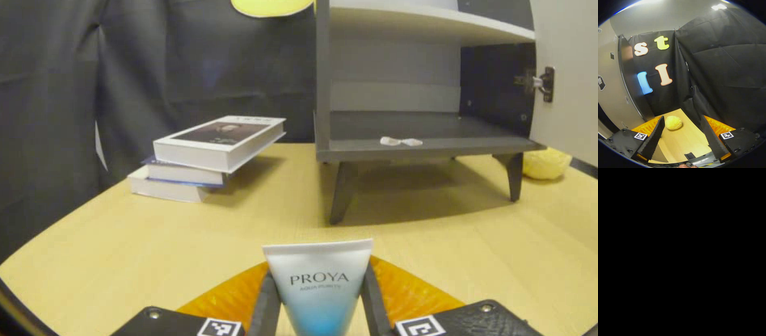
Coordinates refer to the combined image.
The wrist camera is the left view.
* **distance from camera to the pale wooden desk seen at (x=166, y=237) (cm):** 33.2
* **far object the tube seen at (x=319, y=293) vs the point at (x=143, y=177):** point at (x=143, y=177)
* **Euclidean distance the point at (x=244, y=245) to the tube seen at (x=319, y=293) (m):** 0.229
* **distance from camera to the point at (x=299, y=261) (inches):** 4.6
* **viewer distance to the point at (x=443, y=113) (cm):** 47.6
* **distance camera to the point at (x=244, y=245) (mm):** 324
